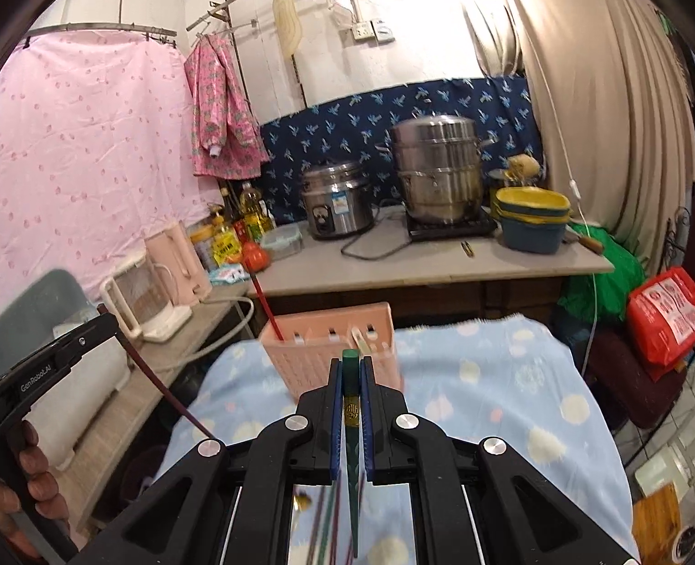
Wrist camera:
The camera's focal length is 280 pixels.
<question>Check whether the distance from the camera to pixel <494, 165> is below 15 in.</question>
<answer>No</answer>
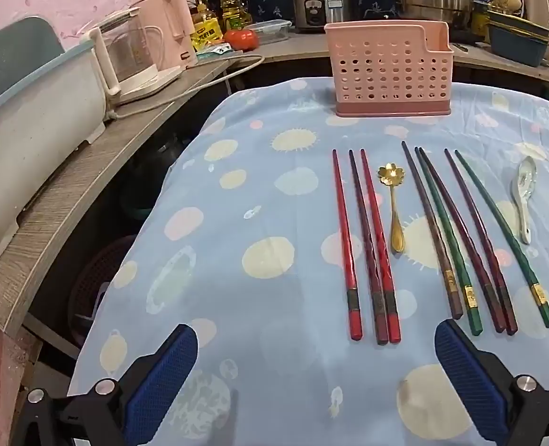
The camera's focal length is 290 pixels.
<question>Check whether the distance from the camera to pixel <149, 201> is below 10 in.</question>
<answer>No</answer>
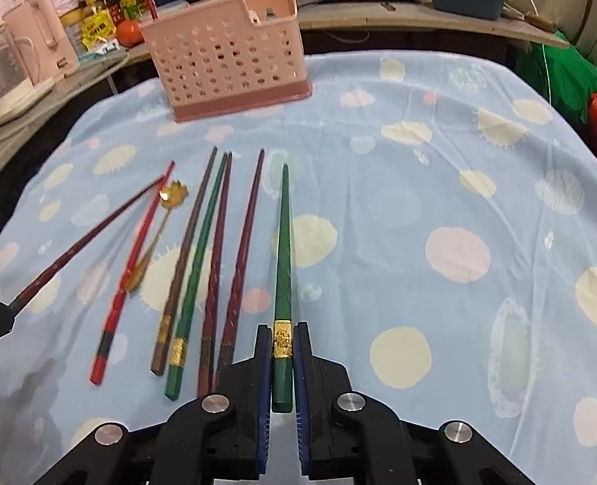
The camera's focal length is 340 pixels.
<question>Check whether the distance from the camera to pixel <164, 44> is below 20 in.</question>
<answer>Yes</answer>
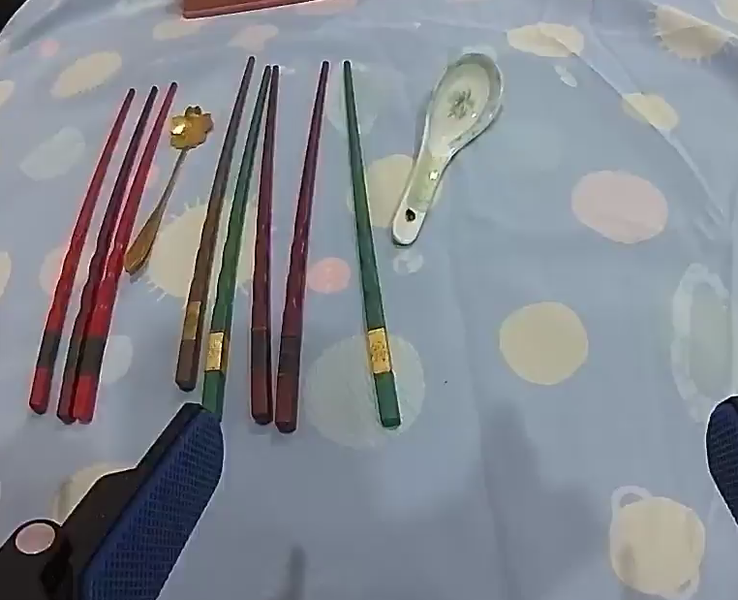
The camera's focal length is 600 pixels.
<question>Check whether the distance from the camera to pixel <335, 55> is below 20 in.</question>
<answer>Yes</answer>
